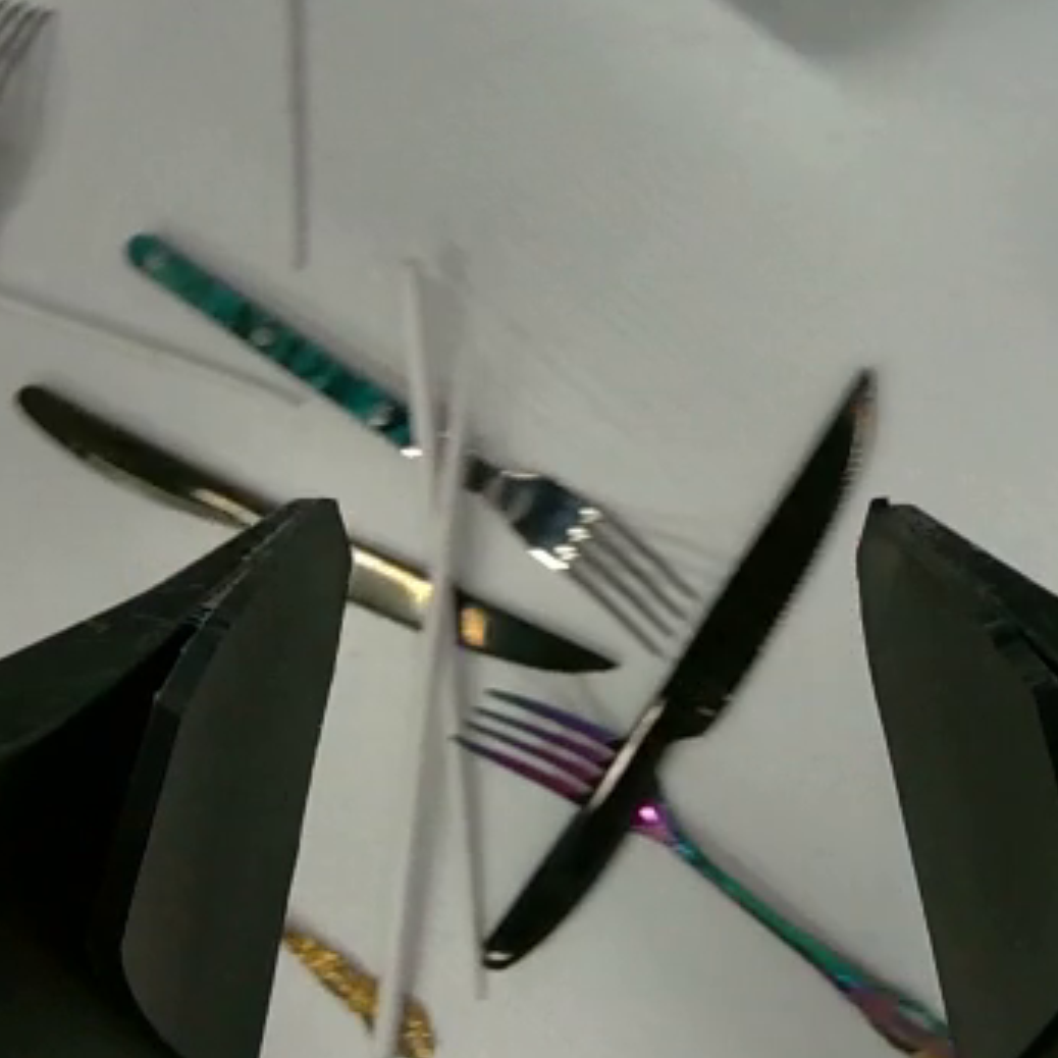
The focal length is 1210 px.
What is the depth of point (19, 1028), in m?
0.072
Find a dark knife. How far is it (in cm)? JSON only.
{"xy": [212, 503], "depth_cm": 38.8}
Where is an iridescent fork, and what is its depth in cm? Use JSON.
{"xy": [732, 888], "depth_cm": 35.6}
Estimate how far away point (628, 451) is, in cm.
36.3
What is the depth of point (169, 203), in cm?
39.2
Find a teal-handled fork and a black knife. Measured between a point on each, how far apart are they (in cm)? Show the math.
Teal-handled fork: pixel (285, 350), depth: about 37.7 cm
Black knife: pixel (698, 701), depth: about 35.8 cm
Offset across the image: about 16.5 cm
Depth offset = 37.7 - 35.8 = 1.9 cm
Distance = sqrt(offset across the image^2 + depth offset^2) = sqrt(16.5^2 + 1.9^2) = 16.6 cm
